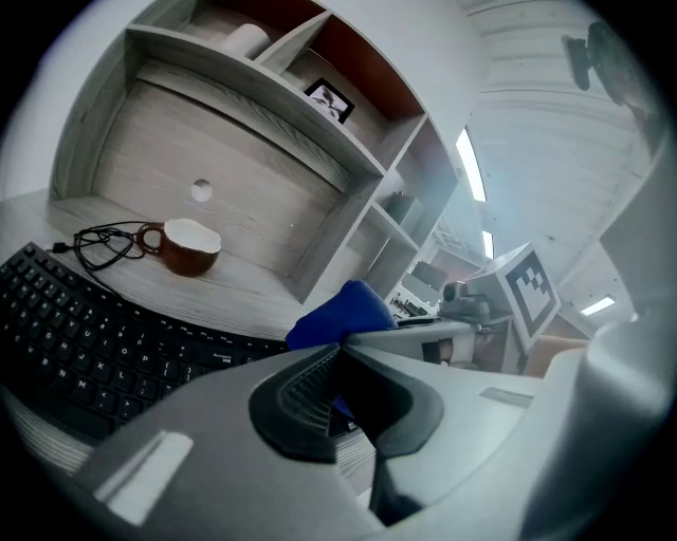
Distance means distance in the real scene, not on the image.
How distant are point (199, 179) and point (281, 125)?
8.37 inches

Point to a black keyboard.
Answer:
[86,339]

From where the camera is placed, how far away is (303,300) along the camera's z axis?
359 mm

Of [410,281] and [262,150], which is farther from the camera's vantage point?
[410,281]

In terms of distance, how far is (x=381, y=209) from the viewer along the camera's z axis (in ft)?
1.089

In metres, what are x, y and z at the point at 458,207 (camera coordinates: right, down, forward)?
(2.631, -1.339, 2.868)

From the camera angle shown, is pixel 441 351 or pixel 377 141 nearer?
pixel 441 351

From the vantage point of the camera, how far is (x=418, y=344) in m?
0.100

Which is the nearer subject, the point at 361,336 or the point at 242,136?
the point at 361,336

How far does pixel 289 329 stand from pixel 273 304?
64 millimetres

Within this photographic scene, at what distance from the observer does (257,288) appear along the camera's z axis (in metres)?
0.305

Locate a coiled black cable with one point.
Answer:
(101, 240)

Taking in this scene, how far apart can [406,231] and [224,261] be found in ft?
1.640

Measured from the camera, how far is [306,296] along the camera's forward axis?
355mm

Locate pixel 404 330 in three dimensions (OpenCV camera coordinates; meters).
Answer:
(0.051, 0.047, 0.112)

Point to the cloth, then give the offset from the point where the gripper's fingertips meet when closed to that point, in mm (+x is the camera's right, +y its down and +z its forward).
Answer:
[341, 310], offset (-5, -14, 36)

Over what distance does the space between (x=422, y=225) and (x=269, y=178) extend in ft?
1.524

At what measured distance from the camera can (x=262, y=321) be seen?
0.777 ft

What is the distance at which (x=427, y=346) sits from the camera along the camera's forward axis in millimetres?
98

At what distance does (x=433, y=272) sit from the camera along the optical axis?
247.6 cm
